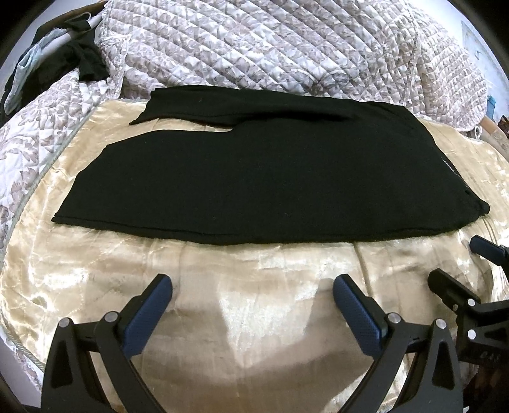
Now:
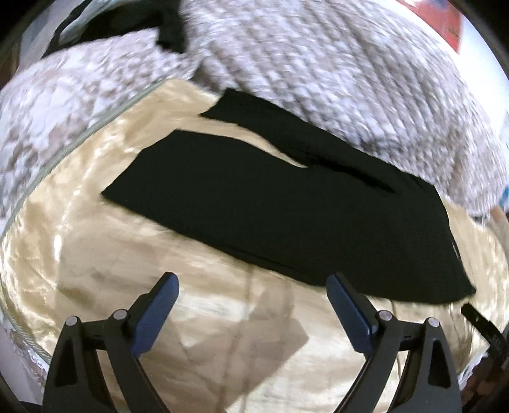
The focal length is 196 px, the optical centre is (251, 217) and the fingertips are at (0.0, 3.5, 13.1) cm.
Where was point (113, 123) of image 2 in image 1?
[57, 162]
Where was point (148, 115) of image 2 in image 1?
[84, 143]
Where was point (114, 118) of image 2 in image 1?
[57, 157]
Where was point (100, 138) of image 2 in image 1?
[49, 178]
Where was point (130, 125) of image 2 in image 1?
[70, 158]
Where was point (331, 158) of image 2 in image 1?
[256, 110]
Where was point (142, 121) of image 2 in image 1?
[79, 150]
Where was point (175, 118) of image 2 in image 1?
[107, 136]
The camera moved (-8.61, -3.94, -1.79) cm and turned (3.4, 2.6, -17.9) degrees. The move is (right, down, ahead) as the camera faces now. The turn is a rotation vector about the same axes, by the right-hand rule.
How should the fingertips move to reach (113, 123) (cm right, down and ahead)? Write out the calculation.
In image 1: (57, 162)
Lens distortion: too large to triangulate
Estimated depth ~ 19.3 cm
Right of the camera ~ -18.7 cm
Down from the camera ~ -12.8 cm
Offset = (right, down, depth) - fingertips = (-18.7, -12.8, 19.3) - (0.0, 3.5, 13.1) = (-18.7, -16.3, 6.2) cm
Would closing now pinch that exact spot? no
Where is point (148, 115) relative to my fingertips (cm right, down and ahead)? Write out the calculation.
In image 1: (84, 143)
Lens distortion: too large to triangulate
Estimated depth ~ 23.8 cm
Right of the camera ~ -15.7 cm
Down from the camera ~ -15.6 cm
Offset = (right, down, depth) - fingertips = (-15.7, -15.6, 23.8) - (0.0, 3.5, 13.1) = (-15.7, -19.1, 10.7) cm
Would closing now pinch that exact spot? no
